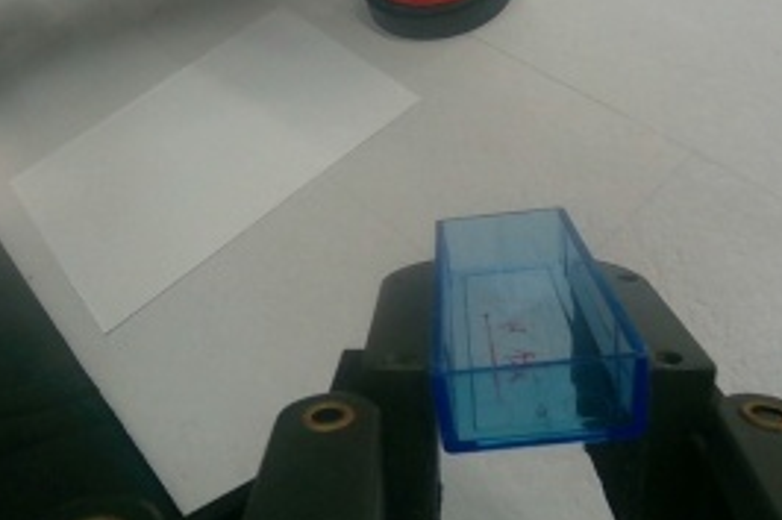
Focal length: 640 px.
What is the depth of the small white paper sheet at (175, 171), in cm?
26.4
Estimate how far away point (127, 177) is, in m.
0.263
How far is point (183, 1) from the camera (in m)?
0.326
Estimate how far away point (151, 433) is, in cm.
20.0
